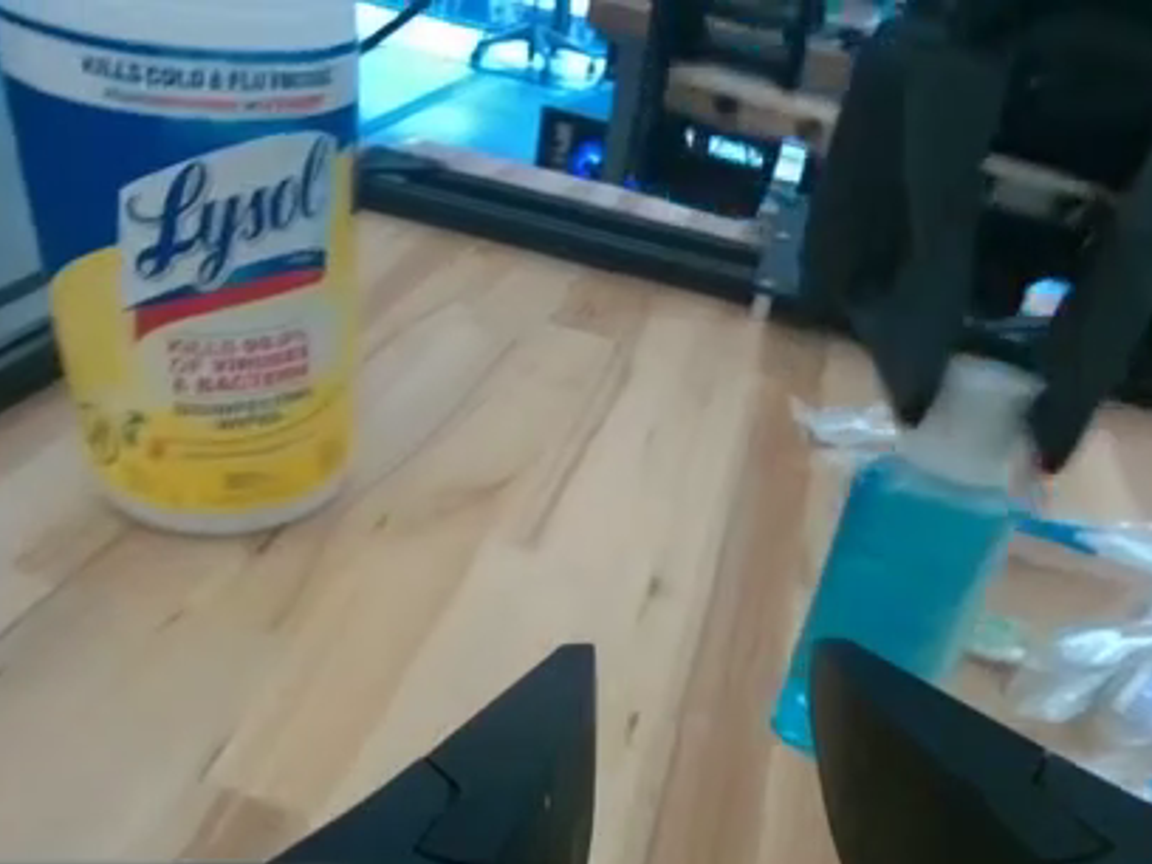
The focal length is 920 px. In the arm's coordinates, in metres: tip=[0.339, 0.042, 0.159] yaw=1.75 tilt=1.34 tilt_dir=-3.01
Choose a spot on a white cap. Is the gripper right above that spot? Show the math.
White cap: at (967, 441)
Going straight down, the gripper lands: below the picture
Error right in the picture: about 0.055 m
Error up in the picture: about 0.071 m
Picture right, in the arm's axes = (cos(yaw), sin(yaw)) = (cos(1.75), sin(1.75)) = (-0.178, 0.984)
Picture up, in the arm's axes = (-sin(yaw), cos(yaw)) = (-0.984, -0.178)
Move = error right * picture right + error up * picture up = 0.055 * (-0.178, 0.984) + 0.071 * (-0.984, -0.178) = (-0.080, 0.041) m
New position = tip + move = (0.339, 0.042) + (-0.080, 0.041) = (0.259, 0.083) m
Length of the move = sqrt((-0.080)^2 + 0.041^2) = 0.090 m
Lined up (within 0.02 m)? 0.090 >= 0.02, so no
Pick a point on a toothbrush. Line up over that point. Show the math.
Toothbrush: at (1096, 540)
Going straight down, the gripper lands: below the picture
Error right in the picture: about 0.228 m
Error up in the picture: about 0.262 m
Picture right, in the arm's axes = (cos(yaw), sin(yaw)) = (cos(1.75), sin(1.75)) = (-0.178, 0.984)
Picture up, in the arm's axes = (-sin(yaw), cos(yaw)) = (-0.984, -0.178)
Move = error right * picture right + error up * picture up = 0.228 * (-0.178, 0.984) + 0.262 * (-0.984, -0.178) = (-0.298, 0.178) m
New position = tip + move = (0.339, 0.042) + (-0.298, 0.178) = (0.041, 0.220) m
Length of the move = sqrt((-0.298)^2 + 0.178^2) = 0.347 m
Lined up to begin with (within 0.02 m)? 0.347 >= 0.02, so no
